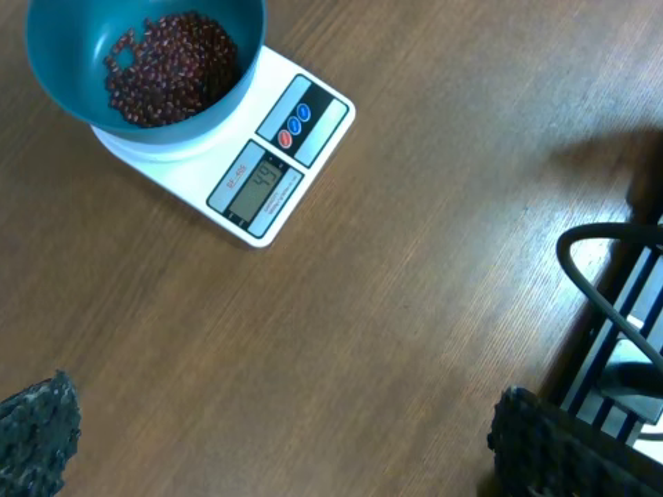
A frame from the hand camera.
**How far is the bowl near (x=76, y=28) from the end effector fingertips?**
about 370mm

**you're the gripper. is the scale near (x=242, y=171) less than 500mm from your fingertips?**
yes

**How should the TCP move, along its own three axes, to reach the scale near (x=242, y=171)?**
43mm to the left, 35mm down, 296mm forward

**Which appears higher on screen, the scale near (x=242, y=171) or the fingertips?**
the scale near (x=242, y=171)

